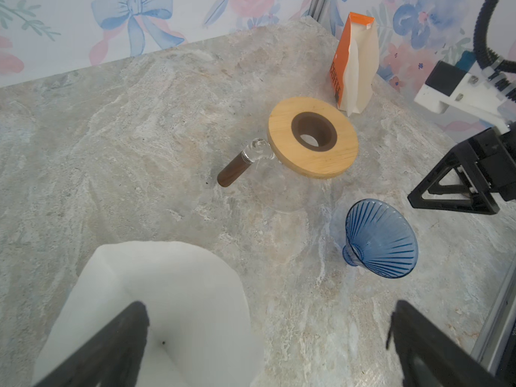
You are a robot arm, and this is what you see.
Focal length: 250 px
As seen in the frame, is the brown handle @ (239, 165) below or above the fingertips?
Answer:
Above
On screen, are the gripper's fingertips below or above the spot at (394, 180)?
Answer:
Below
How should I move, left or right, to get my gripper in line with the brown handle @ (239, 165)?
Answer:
Left
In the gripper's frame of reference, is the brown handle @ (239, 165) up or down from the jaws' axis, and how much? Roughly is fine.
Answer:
Down: 5 centimetres
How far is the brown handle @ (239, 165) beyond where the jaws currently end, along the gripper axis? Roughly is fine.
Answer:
24 centimetres
